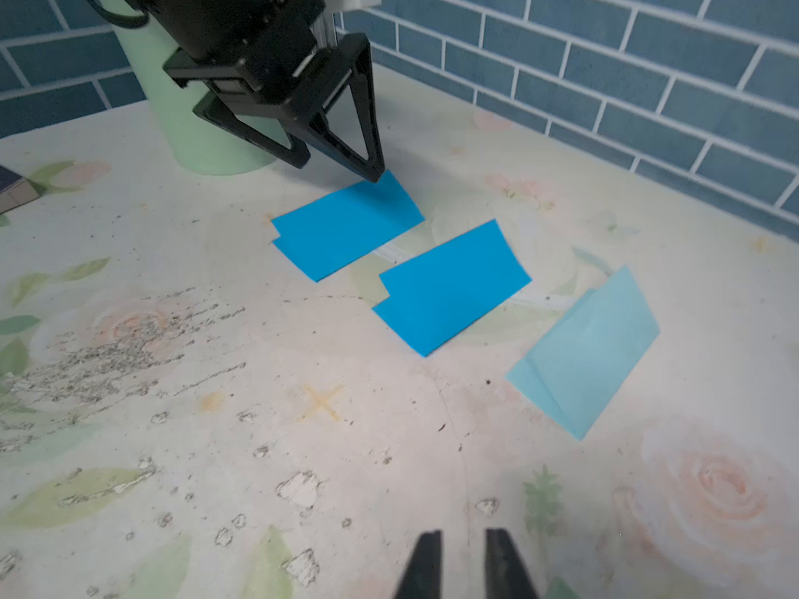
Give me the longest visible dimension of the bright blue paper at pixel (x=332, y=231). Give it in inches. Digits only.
4.9
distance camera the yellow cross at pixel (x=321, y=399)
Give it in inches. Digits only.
9.1
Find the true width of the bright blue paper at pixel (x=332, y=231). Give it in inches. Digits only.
2.5
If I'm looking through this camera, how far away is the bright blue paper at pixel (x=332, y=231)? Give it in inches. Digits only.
12.5
